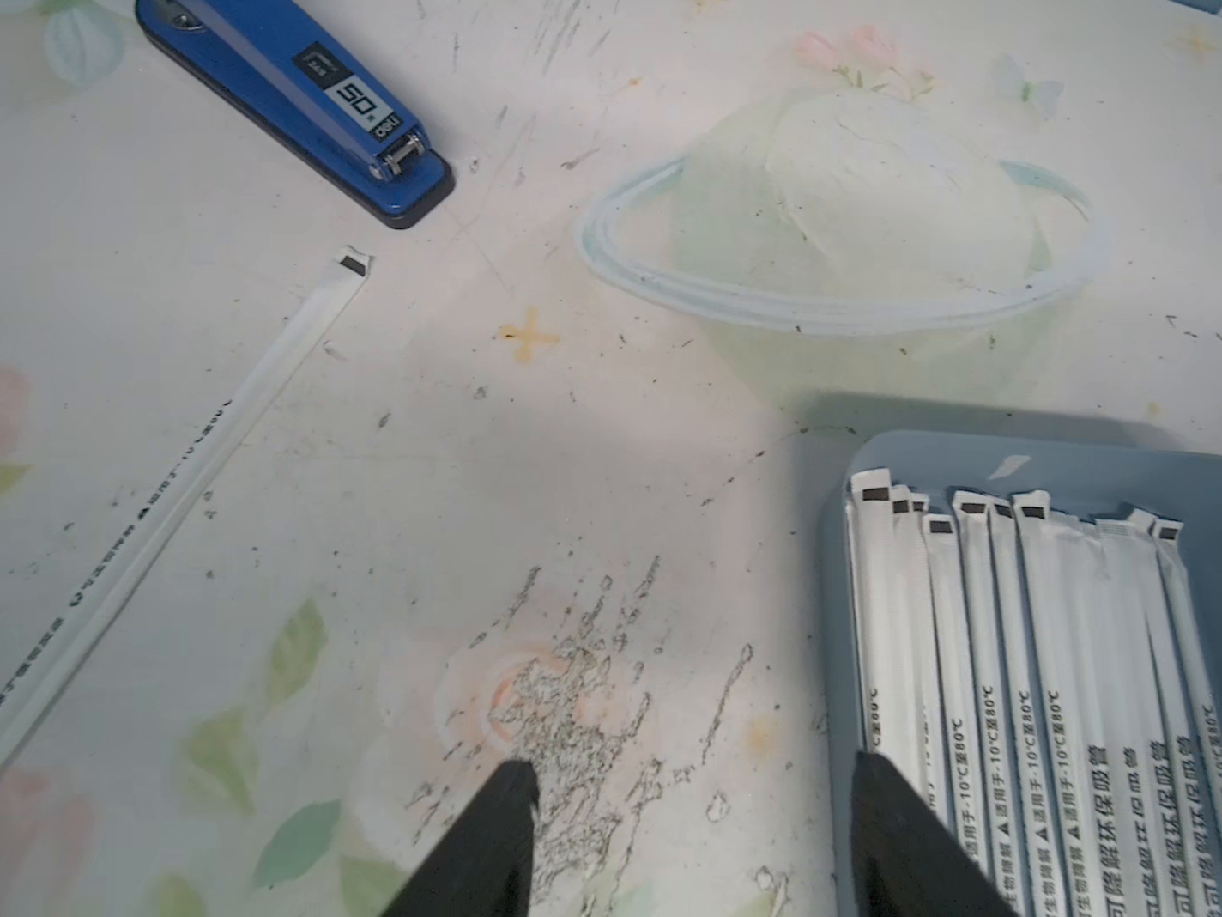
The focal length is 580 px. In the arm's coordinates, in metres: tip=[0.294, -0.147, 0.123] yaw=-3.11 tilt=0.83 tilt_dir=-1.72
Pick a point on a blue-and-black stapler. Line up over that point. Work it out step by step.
Blue-and-black stapler: pixel (288, 73)
Where the gripper would land: (628, 708)
Gap right in the image ≈ -0.134 m
Gap up in the image ≈ 0.205 m
Image right, in the arm's axes = (cos(yaw), sin(yaw)) = (cos(-3.11), sin(-3.11)) = (-1.000, -0.032)
Image up, in the arm's axes = (-sin(yaw), cos(yaw)) = (0.032, -1.000)
Move = gap right × image right + gap up × image up = -0.134 × (-1.000, -0.032) + 0.205 × (0.032, -1.000) = (0.141, -0.201) m
Goal = tip + move = (0.294, -0.147) + (0.141, -0.201) = (0.435, -0.348) m
Distance to move = √(0.141² + (-0.201)²) = 0.246 m
Already lined up (within 0.02 m)? 0.246 ≥ 0.02, so no
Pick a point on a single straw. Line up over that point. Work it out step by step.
Single straw: pixel (162, 501)
Where the gripper would land: (628, 708)
Gap right in the image ≈ -0.162 m
Gap up in the image ≈ 0.065 m
Image right, in the arm's axes = (cos(yaw), sin(yaw)) = (cos(-3.11), sin(-3.11)) = (-1.000, -0.032)
Image up, in the arm's axes = (-sin(yaw), cos(yaw)) = (0.032, -1.000)
Move = gap right × image right + gap up × image up = -0.162 × (-1.000, -0.032) + 0.065 × (0.032, -1.000) = (0.164, -0.060) m
Goal = tip + move = (0.294, -0.147) + (0.164, -0.060) = (0.458, -0.207) m
Distance to move = √(0.164² + (-0.060)²) = 0.175 m
Already lined up (within 0.02 m)? 0.175 ≥ 0.02, so no
